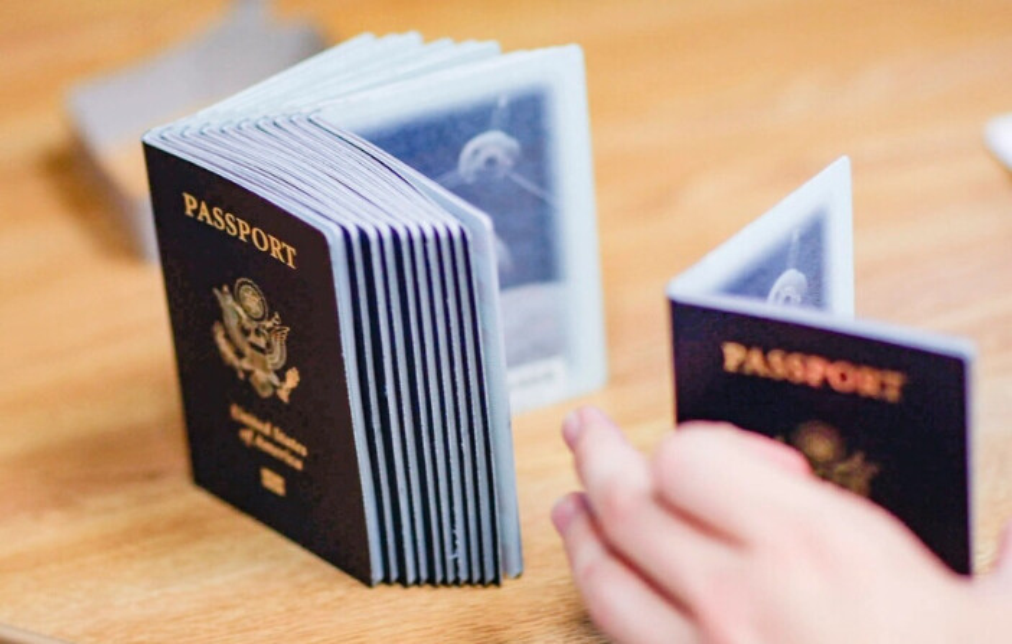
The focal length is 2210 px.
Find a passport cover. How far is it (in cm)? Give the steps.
Pixel: (261, 360)
Edge pixels: (196, 166), (356, 577)
Size in the image = sqrt((356 - 196)^2 + (577 - 166)^2) = 441 px
Real size ≈ 14.2 cm
Distance from the camera = focal length * real size / size in the image = 2210 * 14.2 / 441 = 71.2 cm
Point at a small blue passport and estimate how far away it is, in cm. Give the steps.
Pixel: (826, 365)
Edge pixels: (720, 247), (970, 569)
Size in the image = sqrt((970 - 720)^2 + (569 - 247)^2) = 408 px
Real size ≈ 11.6 cm
Distance from the camera = focal length * real size / size in the image = 2210 * 11.6 / 408 = 62.8 cm
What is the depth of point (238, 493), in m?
0.759
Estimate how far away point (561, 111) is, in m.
0.765
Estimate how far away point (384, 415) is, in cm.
68.5
